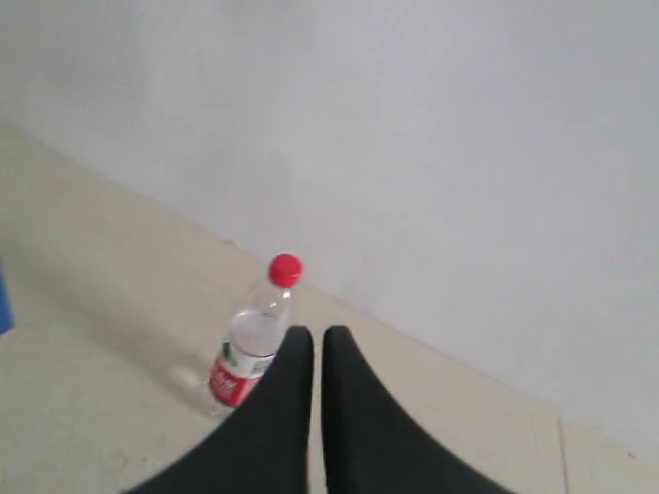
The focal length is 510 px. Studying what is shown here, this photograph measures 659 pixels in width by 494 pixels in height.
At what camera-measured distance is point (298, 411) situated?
0.267 ft

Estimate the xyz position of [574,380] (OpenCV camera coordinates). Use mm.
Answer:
(358, 224, 745)

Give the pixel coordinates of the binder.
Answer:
(5, 298)

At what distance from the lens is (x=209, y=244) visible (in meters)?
0.833

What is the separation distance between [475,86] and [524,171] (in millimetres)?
119

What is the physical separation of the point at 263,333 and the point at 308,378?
447 mm

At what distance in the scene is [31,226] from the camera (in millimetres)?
735

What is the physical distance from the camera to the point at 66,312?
0.646 metres

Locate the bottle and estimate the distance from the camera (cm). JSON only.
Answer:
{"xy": [252, 346], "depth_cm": 53.1}

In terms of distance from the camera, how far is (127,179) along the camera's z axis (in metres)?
0.846

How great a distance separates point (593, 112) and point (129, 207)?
0.682m

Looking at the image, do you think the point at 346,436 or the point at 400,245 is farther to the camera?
the point at 400,245

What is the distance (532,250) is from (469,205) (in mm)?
101

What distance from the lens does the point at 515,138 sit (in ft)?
1.948

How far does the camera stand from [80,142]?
2.754 ft

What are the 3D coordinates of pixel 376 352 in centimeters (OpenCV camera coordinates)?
(7.3, 19.1, 76.6)

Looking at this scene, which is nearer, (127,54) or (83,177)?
(127,54)

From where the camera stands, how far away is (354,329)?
2.591 ft

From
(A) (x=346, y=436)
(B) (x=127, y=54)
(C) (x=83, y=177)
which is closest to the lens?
(A) (x=346, y=436)
